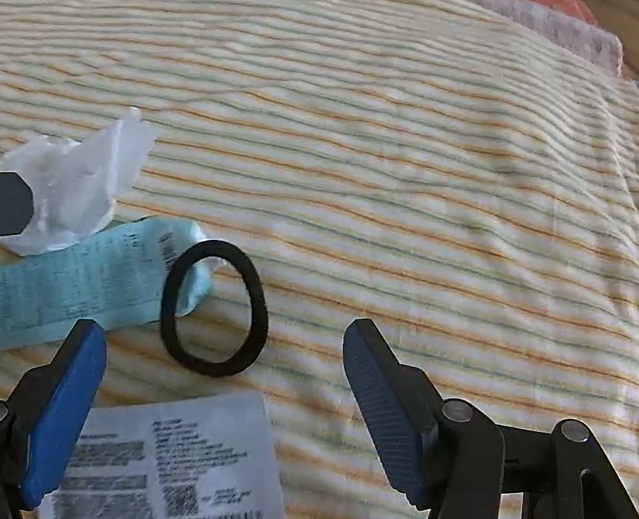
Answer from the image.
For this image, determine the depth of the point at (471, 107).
About 19.4 centimetres from the camera.
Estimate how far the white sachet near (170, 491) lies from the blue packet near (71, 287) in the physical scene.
That's roughly 7.6 centimetres.
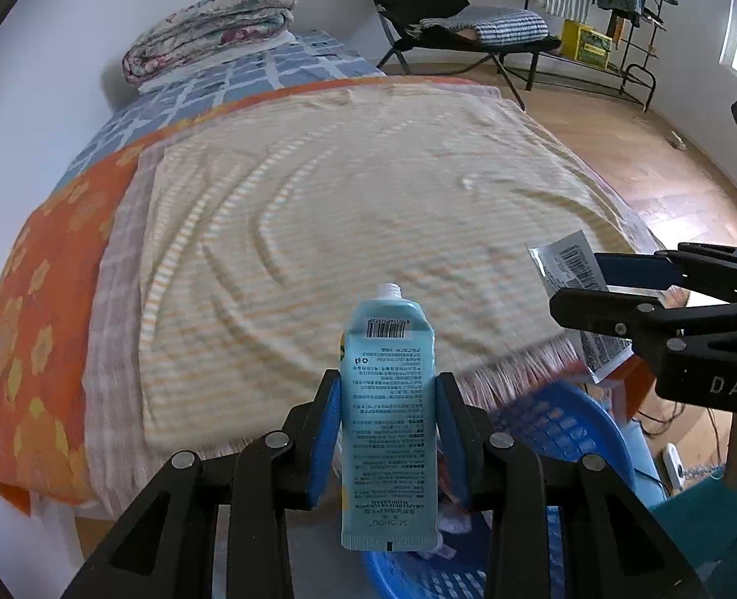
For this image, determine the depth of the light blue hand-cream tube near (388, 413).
About 10.5 centimetres from the camera.
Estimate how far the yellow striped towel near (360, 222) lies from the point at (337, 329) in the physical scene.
That's roughly 10.3 centimetres.
